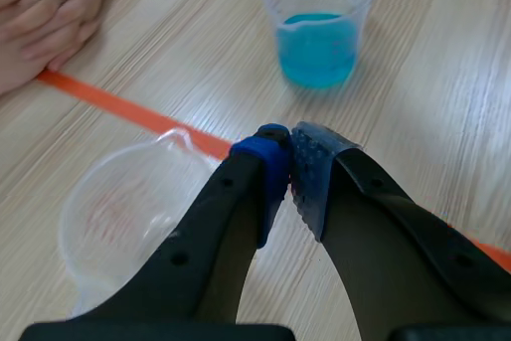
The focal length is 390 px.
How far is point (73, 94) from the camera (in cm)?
40.1
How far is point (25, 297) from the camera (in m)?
0.28
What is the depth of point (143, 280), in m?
0.06
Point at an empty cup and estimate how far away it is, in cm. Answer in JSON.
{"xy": [125, 217], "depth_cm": 26.4}
